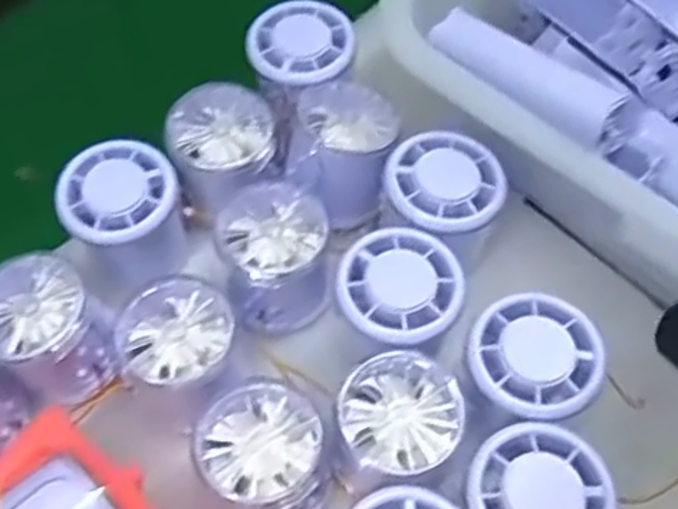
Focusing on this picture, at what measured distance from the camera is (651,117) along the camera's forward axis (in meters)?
0.413

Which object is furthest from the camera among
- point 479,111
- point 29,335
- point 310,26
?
point 310,26

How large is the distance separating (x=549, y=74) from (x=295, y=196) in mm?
131

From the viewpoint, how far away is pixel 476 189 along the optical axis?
0.396 meters

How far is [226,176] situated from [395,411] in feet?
0.486

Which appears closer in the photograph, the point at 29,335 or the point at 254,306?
the point at 29,335

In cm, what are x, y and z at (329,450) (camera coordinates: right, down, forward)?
(-0.4, 8.1, 33.8)

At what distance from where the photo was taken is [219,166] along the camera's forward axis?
1.339 feet

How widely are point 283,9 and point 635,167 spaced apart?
0.199 m

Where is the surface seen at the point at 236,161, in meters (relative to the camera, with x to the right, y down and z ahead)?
(-0.052, -0.046, 0.409)

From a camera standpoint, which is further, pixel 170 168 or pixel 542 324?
pixel 170 168

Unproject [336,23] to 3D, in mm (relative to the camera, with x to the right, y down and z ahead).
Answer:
(-2, -124, 447)

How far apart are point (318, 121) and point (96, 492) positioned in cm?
20.9

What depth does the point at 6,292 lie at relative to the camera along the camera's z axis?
0.370m

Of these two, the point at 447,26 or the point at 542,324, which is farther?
the point at 447,26

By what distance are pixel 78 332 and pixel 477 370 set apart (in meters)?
0.177

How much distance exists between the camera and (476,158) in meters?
0.405

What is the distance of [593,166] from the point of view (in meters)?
0.372

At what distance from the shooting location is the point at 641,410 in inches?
15.28

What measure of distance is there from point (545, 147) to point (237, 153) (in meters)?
0.148

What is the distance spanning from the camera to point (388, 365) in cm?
35.3

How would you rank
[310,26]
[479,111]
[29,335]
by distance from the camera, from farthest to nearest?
1. [310,26]
2. [479,111]
3. [29,335]

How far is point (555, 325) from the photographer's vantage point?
1.188ft
